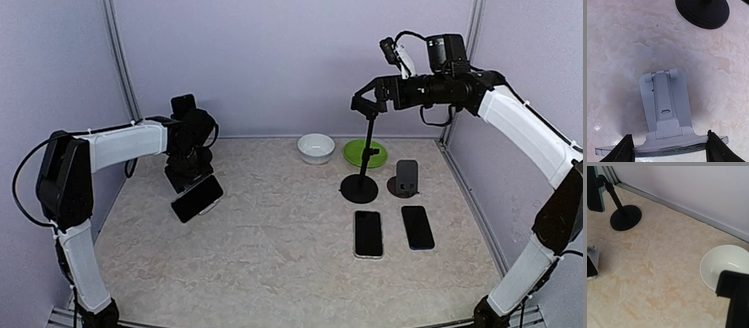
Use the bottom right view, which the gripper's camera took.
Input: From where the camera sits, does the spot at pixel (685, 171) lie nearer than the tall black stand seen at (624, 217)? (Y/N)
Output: Y
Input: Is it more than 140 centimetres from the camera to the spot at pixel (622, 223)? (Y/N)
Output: N
